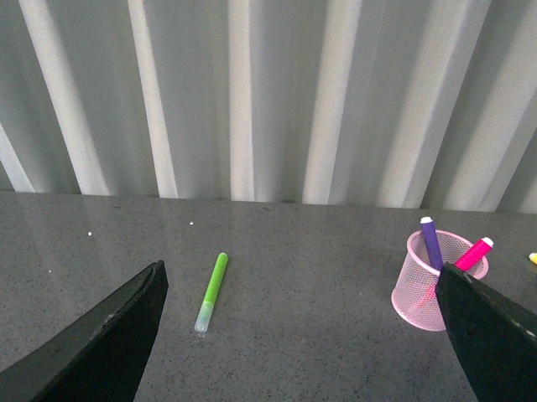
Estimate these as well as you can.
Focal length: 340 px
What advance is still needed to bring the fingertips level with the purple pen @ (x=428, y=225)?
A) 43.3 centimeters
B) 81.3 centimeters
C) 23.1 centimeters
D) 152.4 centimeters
C

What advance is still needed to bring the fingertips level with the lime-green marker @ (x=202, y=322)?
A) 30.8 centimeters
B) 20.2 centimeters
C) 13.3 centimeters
B

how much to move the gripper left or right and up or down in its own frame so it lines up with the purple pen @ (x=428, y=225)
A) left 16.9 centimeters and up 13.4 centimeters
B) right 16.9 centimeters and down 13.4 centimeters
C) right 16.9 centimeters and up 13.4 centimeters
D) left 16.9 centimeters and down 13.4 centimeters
B

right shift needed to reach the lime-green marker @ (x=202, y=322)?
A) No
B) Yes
A

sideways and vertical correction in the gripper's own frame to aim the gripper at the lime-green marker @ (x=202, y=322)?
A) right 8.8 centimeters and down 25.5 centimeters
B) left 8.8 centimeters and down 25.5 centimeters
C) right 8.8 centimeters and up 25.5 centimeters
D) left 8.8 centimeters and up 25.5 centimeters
B

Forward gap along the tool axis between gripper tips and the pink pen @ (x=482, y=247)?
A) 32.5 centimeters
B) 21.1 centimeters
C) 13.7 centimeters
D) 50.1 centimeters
B

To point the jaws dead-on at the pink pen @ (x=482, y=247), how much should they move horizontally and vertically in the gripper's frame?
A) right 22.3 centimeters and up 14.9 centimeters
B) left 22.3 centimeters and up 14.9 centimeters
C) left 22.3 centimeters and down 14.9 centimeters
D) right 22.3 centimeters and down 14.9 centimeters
D

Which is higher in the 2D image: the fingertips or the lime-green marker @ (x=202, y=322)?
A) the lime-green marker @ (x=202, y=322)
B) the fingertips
B

